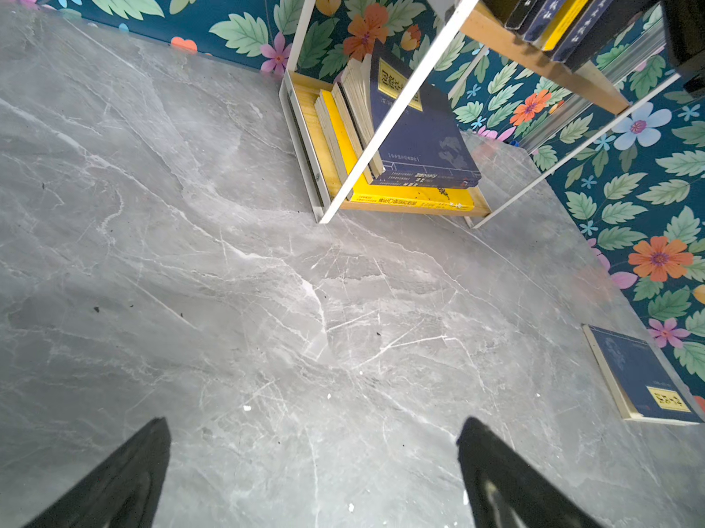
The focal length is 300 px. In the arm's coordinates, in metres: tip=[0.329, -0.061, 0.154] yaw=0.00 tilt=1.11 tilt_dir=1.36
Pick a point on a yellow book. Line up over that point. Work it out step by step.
Yellow book: pixel (410, 196)
Where the gripper would land: (229, 464)
Offset right in the image ≈ 0.161 m
Offset up in the image ≈ 0.251 m
Image right, in the arm's axes = (cos(yaw), sin(yaw)) = (cos(0.00), sin(0.00)) = (1.000, 0.000)
Image up, in the arm's axes = (-sin(yaw), cos(yaw)) = (0.000, 1.000)
Move = offset right × image right + offset up × image up = 0.161 × (1.000, 0.000) + 0.251 × (0.000, 1.000) = (0.161, 0.251) m
Goal = tip + move = (0.329, -0.061) + (0.161, 0.251) = (0.490, 0.190) m
Distance to move = √(0.161² + 0.251²) = 0.298 m
Lined up to begin with (within 0.02 m)? 0.298 ≥ 0.02, so no
